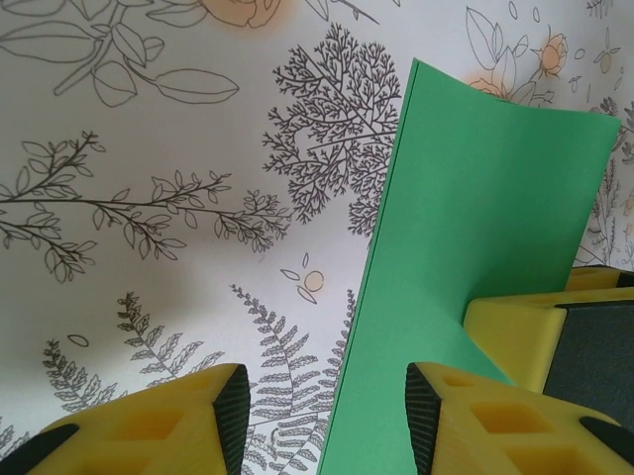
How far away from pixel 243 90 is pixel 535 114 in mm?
126

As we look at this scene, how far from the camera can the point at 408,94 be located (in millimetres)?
132

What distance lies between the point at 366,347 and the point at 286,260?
53mm

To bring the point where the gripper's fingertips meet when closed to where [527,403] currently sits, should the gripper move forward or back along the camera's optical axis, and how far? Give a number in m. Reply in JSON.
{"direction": "back", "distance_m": 0.026}

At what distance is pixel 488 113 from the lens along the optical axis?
0.153 m

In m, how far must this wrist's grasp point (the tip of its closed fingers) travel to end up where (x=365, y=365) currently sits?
0.061

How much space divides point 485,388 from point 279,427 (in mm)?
87

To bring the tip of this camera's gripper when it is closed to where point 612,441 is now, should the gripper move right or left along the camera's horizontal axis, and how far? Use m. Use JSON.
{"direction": "right", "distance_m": 0.041}

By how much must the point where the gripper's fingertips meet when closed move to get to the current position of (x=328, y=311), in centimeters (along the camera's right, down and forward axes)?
(0.1, -0.9, 4.1)

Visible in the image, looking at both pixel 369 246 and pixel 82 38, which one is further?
pixel 369 246

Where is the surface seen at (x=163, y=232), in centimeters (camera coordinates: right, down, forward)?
(-4.1, -0.2, 10.1)

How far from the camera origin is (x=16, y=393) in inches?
3.60

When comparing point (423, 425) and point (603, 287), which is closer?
point (423, 425)

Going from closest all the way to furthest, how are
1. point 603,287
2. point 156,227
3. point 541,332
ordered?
point 156,227
point 541,332
point 603,287

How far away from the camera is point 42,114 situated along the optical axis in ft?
0.269

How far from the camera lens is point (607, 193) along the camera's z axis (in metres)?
0.224

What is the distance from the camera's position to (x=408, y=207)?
0.471ft

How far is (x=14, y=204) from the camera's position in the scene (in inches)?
3.27

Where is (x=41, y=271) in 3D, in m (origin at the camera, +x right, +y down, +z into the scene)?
(-0.065, 0.008, 0.088)

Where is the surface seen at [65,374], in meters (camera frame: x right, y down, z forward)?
(-0.064, 0.034, 0.096)

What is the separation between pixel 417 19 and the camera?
0.127 meters

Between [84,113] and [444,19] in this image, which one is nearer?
[84,113]

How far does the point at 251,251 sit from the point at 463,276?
3.77 inches

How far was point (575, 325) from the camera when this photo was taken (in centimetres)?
12.7

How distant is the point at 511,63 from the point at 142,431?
0.176 metres

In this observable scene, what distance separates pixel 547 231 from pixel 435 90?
0.276 feet

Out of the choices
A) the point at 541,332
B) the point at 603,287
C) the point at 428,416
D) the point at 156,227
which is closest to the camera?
the point at 428,416
